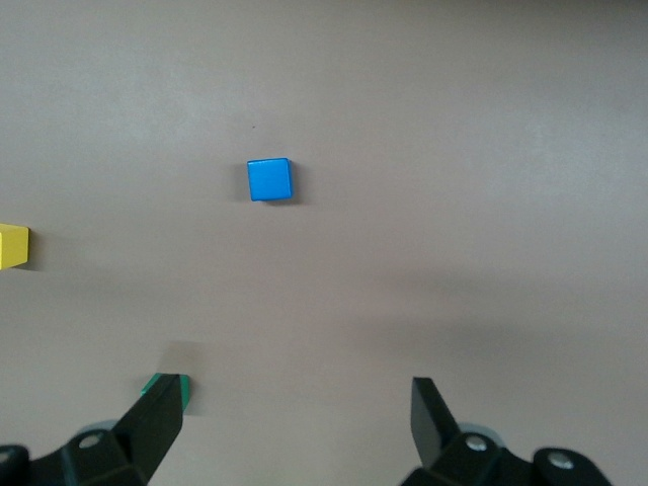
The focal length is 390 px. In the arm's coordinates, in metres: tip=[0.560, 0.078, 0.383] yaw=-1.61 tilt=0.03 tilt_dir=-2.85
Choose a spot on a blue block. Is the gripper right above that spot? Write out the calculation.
Blue block: at (268, 176)
Spot straight below the gripper: (313, 246)
Gap right in the image ≈ -0.052 m
Gap up in the image ≈ 0.095 m
Image right, in the arm's axes = (cos(yaw), sin(yaw)) = (cos(-1.61), sin(-1.61)) = (-0.039, -0.999)
Image up, in the arm's axes = (-sin(yaw), cos(yaw)) = (0.999, -0.039)
Move = gap right * image right + gap up * image up = -0.052 * (-0.039, -0.999) + 0.095 * (0.999, -0.039) = (0.097, 0.048) m
New position = tip + move = (0.560, 0.078) + (0.097, 0.048) = (0.657, 0.126) m
Length of the move = sqrt(0.097^2 + 0.048^2) = 0.108 m
Lined up (within 0.02 m)? 0.108 >= 0.02, so no
